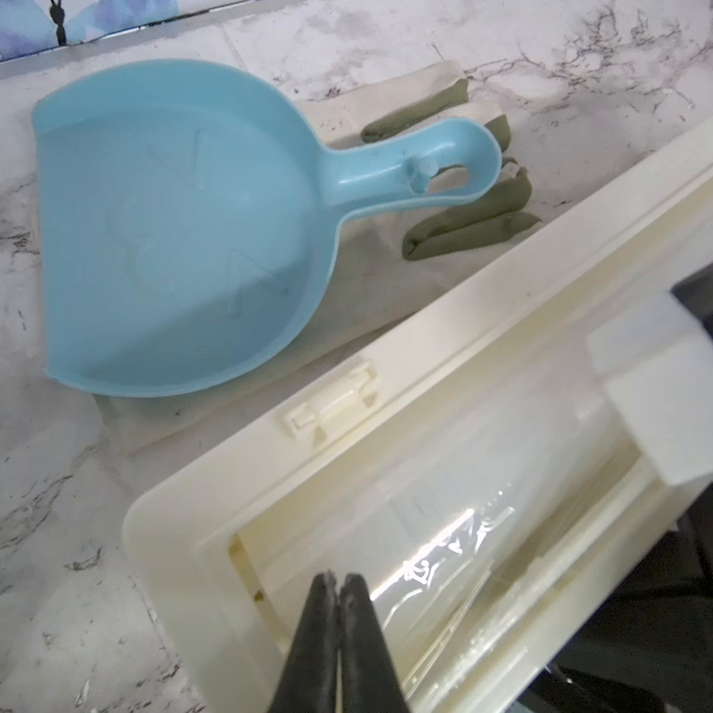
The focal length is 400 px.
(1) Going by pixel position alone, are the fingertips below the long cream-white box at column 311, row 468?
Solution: Yes.
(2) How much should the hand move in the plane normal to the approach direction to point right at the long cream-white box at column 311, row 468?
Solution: It's 5 millimetres to the left and 21 millimetres up.
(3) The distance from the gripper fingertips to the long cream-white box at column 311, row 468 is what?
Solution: It's 27 millimetres.
